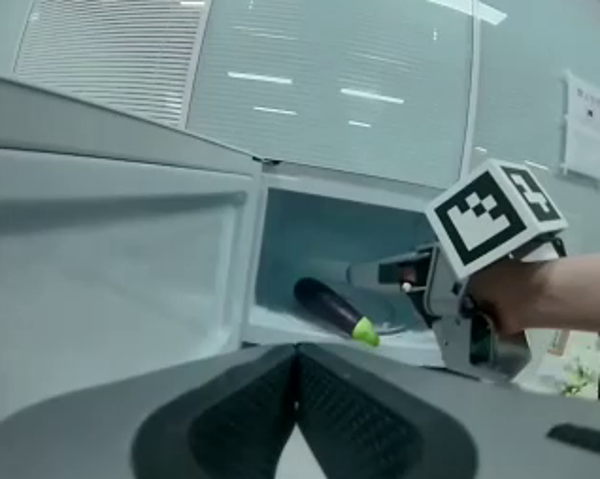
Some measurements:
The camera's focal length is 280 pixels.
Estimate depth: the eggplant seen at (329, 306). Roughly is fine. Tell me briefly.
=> 38 centimetres or so.
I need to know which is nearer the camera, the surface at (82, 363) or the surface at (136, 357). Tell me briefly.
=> The surface at (82, 363).
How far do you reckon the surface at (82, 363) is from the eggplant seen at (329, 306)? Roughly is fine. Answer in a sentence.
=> That's roughly 30 centimetres.
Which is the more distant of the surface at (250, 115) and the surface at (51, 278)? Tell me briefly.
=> The surface at (250, 115).
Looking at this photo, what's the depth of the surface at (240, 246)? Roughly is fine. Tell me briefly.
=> 30 centimetres.
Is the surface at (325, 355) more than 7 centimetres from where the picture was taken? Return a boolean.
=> True
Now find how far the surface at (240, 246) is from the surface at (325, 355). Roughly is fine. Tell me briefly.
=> roughly 21 centimetres
